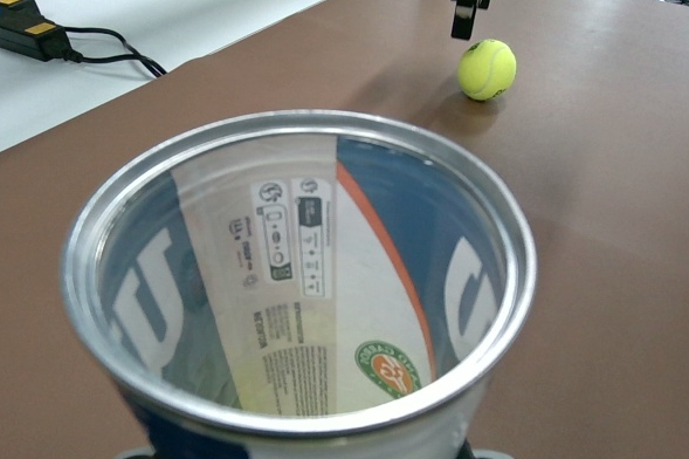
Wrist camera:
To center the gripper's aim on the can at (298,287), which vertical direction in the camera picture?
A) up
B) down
A

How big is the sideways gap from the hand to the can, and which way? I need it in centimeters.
left 0.8 cm

